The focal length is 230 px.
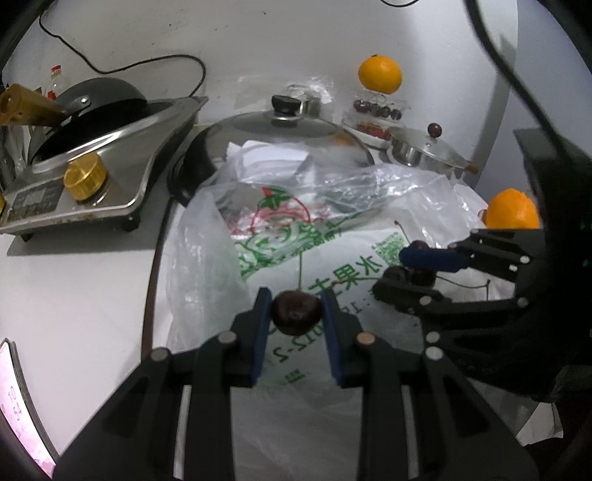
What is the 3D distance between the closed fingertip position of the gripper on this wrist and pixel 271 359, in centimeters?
4.4

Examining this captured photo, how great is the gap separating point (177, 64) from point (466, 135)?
0.956 meters

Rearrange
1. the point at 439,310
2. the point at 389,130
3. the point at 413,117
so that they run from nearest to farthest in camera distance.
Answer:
the point at 439,310 → the point at 389,130 → the point at 413,117

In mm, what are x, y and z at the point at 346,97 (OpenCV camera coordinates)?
(136, -374, 506)

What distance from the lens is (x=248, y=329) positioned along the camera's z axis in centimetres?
8.6

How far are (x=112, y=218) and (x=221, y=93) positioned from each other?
0.467 m

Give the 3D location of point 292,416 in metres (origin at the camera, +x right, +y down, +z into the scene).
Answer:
(-0.002, 0.102, 0.102)

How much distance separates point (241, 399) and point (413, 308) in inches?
4.65

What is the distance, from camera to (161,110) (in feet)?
0.993

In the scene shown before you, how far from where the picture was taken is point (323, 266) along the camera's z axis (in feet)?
0.633

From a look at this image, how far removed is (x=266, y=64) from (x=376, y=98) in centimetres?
27.0

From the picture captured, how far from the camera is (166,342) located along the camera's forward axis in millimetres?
125

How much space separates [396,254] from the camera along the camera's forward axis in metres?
0.213

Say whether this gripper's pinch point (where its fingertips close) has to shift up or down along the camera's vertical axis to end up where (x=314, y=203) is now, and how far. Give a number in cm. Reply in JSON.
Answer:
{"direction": "up", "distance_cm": 6.5}

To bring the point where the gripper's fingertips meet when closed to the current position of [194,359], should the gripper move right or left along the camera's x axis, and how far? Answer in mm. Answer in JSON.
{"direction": "left", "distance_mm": 38}

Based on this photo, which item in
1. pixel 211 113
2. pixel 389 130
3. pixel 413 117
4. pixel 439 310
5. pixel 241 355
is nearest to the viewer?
pixel 241 355

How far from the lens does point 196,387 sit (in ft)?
0.170

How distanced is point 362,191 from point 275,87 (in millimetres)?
439

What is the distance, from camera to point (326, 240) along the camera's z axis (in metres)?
0.218

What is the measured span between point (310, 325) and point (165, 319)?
0.106 m

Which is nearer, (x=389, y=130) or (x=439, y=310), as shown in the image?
(x=439, y=310)

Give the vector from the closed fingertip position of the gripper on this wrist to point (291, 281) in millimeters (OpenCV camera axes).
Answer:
(-3, -1, 47)

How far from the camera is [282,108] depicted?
0.264 metres

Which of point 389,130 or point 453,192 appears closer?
point 453,192

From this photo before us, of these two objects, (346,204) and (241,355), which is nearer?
(241,355)

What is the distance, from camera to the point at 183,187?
24.7 centimetres

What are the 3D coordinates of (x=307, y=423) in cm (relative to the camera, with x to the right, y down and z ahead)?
(0.7, 10.7, 9.9)
